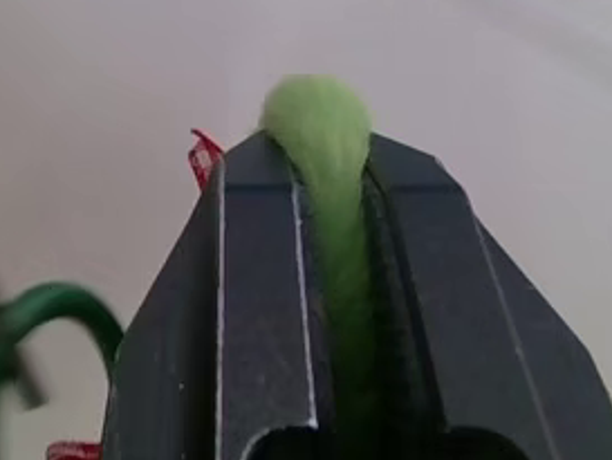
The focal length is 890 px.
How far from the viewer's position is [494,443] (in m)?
0.06

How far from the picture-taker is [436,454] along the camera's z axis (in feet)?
0.21

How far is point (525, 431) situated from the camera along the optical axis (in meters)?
0.06

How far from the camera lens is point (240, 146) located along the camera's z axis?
0.08 meters

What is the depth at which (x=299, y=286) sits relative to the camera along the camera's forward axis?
67 mm

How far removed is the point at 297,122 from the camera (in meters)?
0.09

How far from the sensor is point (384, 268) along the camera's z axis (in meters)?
0.07
